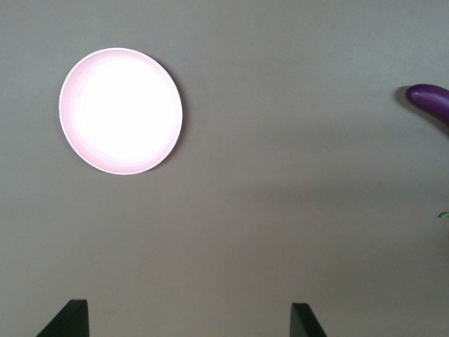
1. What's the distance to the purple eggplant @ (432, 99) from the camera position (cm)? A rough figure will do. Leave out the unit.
52
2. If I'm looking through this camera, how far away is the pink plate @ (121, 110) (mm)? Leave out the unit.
562
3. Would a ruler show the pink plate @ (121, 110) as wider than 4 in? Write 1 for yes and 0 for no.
1
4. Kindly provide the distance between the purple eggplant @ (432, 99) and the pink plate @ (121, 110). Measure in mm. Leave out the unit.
489
